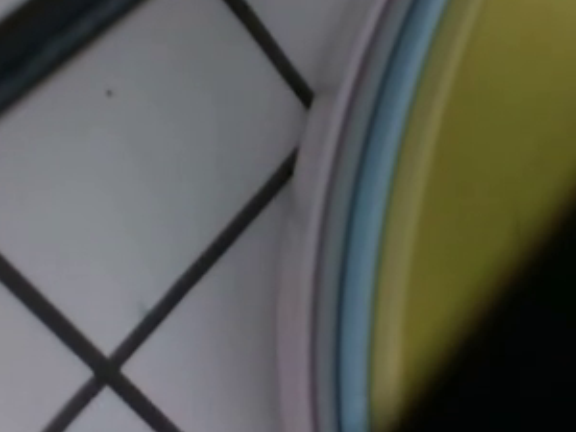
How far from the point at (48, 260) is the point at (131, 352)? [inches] Close to 0.8 in.
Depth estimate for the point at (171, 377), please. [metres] Estimated at 0.191 m.
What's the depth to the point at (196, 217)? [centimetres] I'd estimate 19.2 cm.
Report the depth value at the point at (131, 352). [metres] 0.187 m or so.
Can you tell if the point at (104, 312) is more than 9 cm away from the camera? Yes
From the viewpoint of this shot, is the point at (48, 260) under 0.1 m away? No
